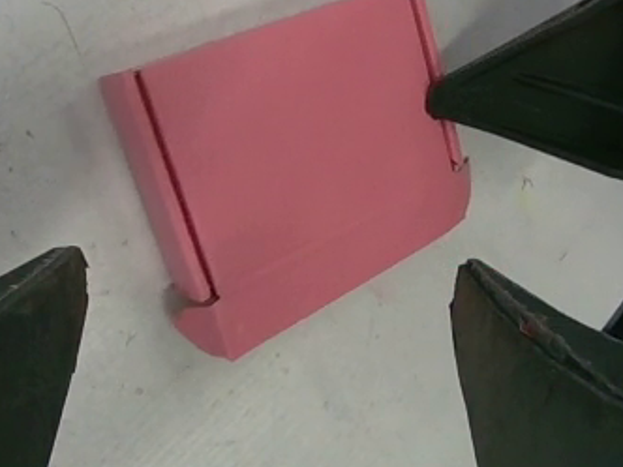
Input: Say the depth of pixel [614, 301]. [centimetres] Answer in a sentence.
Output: From where the picture was taken, pixel [614, 301] is about 41.7cm away.
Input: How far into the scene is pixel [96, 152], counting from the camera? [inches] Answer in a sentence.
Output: Looking through the camera, pixel [96, 152] is about 9.8in away.
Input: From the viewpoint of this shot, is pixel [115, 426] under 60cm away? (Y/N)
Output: Y
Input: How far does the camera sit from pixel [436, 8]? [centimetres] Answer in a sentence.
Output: The range from the camera to pixel [436, 8] is 32.3cm.
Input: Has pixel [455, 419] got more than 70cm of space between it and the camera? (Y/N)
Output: N
